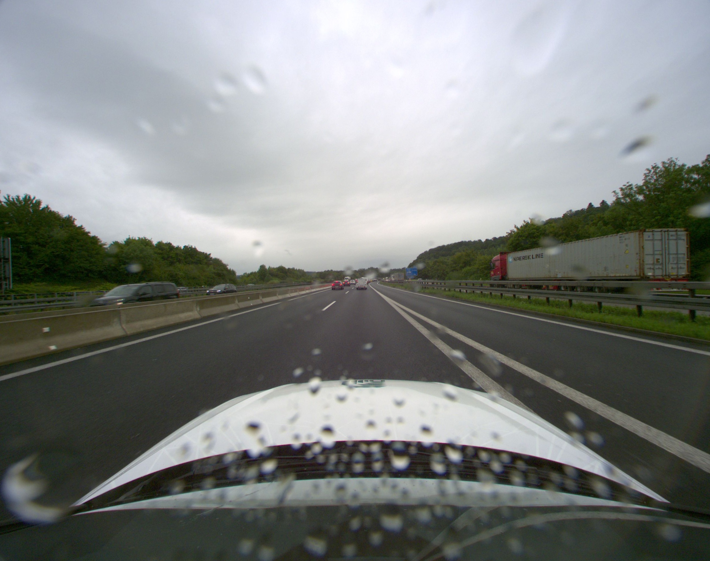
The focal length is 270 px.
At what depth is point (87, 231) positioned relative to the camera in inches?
1729

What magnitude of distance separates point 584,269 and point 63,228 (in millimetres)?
68354

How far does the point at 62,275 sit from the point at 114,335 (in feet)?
175

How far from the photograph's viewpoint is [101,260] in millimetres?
47871

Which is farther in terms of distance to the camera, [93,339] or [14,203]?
[14,203]

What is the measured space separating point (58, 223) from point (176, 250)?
34257 mm

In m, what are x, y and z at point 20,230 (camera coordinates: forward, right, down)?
(35.30, -45.05, -6.36)

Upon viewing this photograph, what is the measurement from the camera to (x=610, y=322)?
27.4 feet

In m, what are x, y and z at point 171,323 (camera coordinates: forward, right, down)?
(9.51, -6.77, 1.58)

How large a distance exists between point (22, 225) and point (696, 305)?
213 feet

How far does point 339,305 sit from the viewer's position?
654 inches

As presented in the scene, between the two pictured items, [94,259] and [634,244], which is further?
[94,259]

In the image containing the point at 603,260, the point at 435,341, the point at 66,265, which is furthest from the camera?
the point at 66,265

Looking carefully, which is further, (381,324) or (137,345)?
(381,324)

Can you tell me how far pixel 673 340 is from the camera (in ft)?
20.6

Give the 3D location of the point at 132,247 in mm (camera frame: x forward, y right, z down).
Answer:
(49993, -42824, -5800)

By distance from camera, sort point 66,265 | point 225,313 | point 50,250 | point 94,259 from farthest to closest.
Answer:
point 94,259 > point 66,265 > point 50,250 > point 225,313

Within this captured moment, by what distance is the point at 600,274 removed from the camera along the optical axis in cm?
1637

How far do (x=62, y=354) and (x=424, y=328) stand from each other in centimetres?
891

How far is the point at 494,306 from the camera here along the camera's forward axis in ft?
48.8

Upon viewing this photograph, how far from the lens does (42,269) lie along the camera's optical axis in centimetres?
3715

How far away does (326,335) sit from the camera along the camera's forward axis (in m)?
7.37

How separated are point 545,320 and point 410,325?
196 inches
